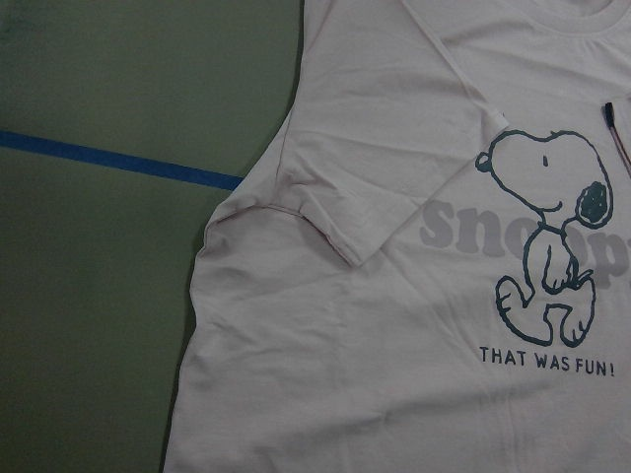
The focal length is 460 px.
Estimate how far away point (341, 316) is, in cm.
30.3
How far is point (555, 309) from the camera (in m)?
0.340
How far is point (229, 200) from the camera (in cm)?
29.7
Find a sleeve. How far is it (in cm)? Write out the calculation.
Location: (388, 120)
Edge pixels: (301, 65), (428, 198)
Apparent size = √((428 − 301)² + (198 − 65)²) = 184 px
Real size ≈ 13.3 cm
Depth = focal length × real size / apparent size = 460 × 13.3 / 184 = 33.2 cm
